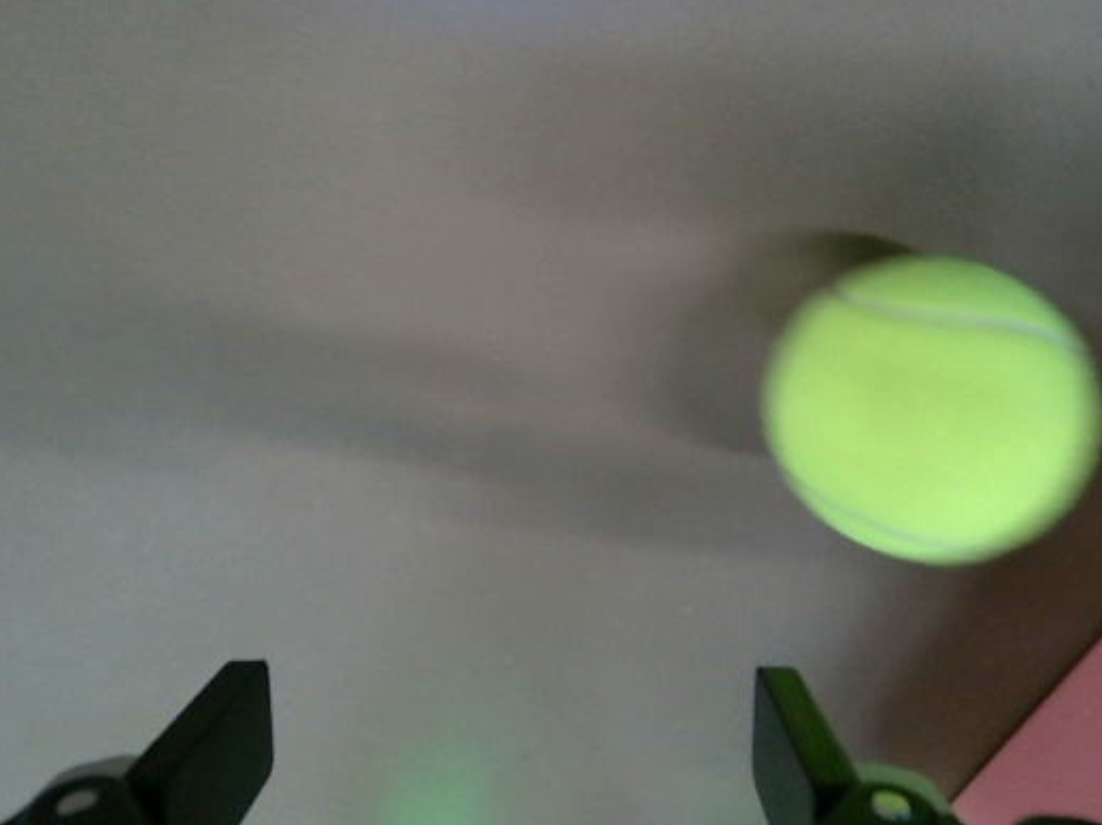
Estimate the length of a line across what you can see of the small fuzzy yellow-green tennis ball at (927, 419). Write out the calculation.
Real span ≈ 5.0 cm
Opposite edges: (866, 543), (1001, 273)
Apparent span = sqrt((1001 - 866)^2 + (543 - 273)^2) = 302 px
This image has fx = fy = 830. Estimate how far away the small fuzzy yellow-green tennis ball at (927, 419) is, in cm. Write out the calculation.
Distance = focal length * real span / apparent span = 830 * 5.0 / 302 = 13.7 cm
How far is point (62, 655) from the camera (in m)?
0.246
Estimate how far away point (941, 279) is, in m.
0.136
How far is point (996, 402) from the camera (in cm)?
12.9
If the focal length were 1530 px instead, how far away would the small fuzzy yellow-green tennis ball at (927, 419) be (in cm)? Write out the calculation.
Distance = focal length * real span / apparent span = 1530 * 5.0 / 302 = 25.3 cm
